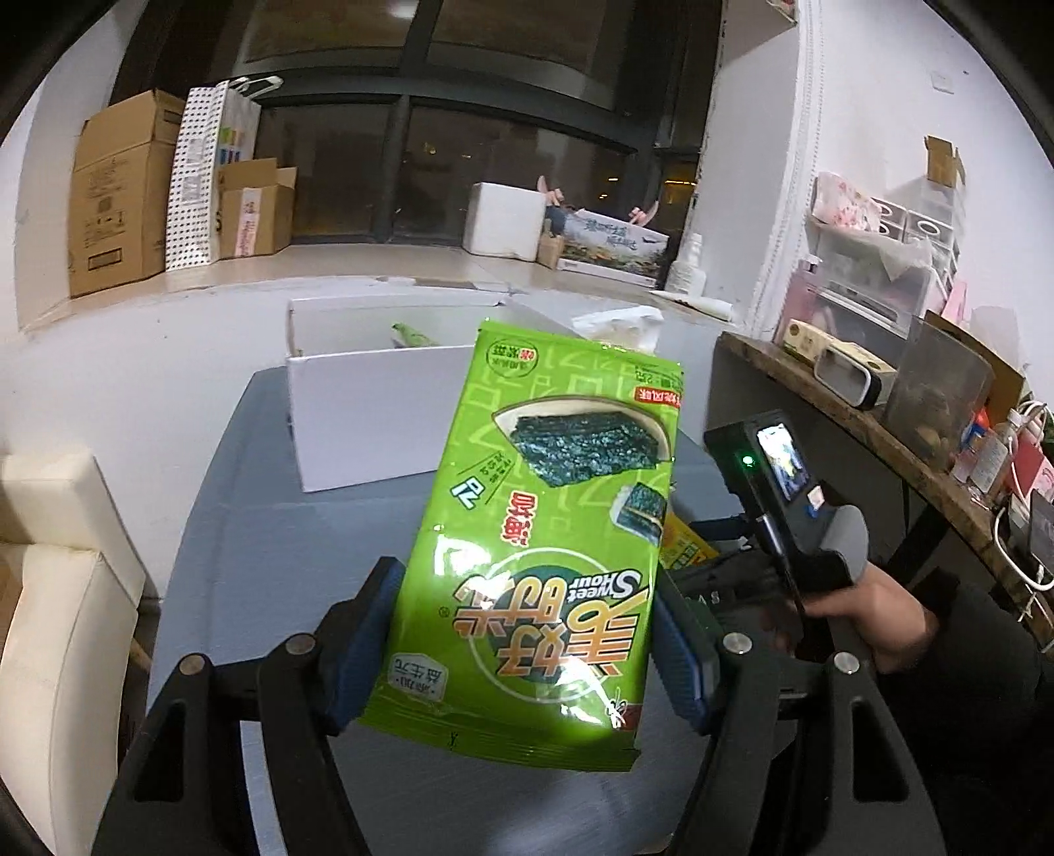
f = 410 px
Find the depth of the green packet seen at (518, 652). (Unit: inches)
3.8
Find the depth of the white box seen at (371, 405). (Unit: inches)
11.7
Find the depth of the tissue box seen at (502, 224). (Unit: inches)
32.9
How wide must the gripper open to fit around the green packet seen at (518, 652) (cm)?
6.5
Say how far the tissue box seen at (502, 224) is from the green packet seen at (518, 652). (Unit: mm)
948
